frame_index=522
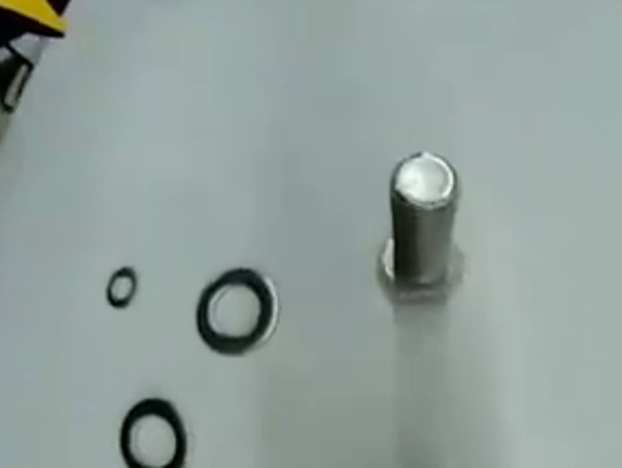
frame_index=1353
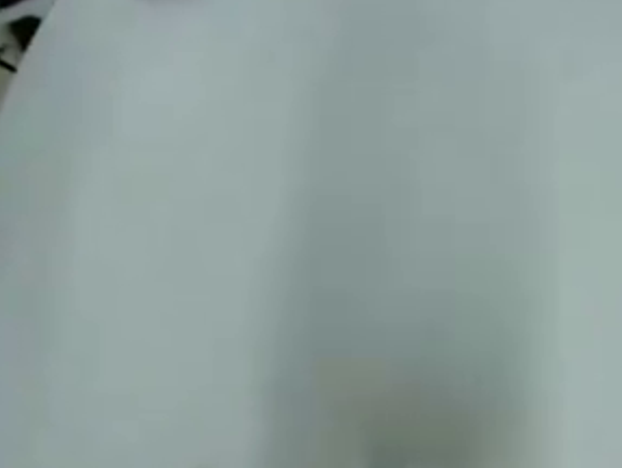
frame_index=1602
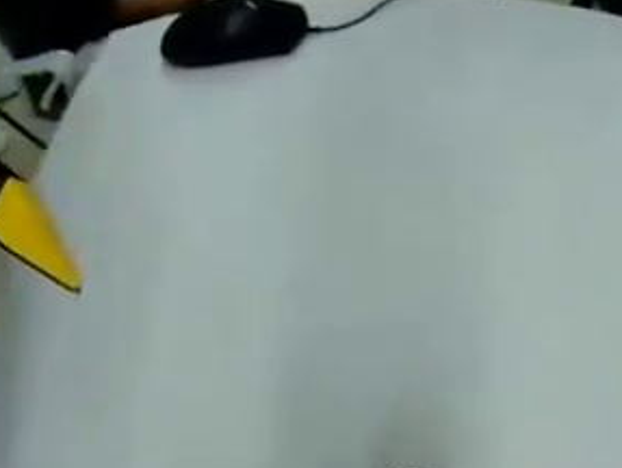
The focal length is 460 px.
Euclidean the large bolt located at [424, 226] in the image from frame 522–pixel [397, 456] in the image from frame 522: 8.3 cm
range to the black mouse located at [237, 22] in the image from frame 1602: 29.0 cm
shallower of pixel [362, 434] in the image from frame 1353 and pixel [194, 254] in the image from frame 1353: pixel [362, 434] in the image from frame 1353
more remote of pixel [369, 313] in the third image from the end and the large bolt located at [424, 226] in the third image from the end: pixel [369, 313] in the third image from the end
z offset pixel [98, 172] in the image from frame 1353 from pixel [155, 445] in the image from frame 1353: 4.9 cm
